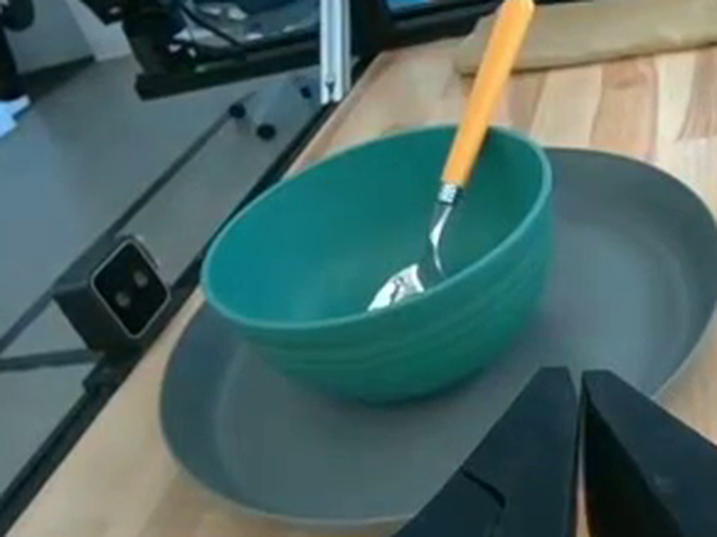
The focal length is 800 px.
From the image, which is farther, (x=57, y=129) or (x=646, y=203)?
(x=57, y=129)

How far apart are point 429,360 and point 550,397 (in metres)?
0.206

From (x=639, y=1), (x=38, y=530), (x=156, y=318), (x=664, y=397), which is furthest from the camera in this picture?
(x=639, y=1)

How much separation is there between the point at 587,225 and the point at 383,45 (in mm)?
454

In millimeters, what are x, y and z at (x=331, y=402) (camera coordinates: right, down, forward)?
(-10, 59, 361)

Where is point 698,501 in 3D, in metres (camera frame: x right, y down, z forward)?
(0.029, 0.020, 0.065)

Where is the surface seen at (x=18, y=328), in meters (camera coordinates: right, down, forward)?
(-1.049, 0.192, 2.784)

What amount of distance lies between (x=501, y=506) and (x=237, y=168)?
331.2 centimetres

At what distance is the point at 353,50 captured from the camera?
2.590 ft

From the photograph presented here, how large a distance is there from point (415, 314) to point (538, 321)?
3.92 inches

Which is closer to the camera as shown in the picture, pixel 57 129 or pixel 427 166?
pixel 427 166

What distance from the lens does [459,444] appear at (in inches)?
12.20

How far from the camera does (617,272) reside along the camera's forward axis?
36.4 centimetres

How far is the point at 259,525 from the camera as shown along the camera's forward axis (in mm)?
321

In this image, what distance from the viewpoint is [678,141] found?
0.450m

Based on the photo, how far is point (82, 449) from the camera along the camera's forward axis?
40.7 cm

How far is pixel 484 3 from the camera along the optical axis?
78.6 centimetres

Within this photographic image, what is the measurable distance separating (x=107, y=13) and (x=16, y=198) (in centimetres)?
328.1

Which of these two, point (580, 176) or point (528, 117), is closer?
point (580, 176)

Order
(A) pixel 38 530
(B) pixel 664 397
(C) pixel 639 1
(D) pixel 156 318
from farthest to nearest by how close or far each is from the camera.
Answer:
(C) pixel 639 1, (D) pixel 156 318, (A) pixel 38 530, (B) pixel 664 397

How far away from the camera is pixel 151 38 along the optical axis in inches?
35.33

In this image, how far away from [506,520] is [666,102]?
0.492 metres

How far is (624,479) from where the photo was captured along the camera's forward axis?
79mm
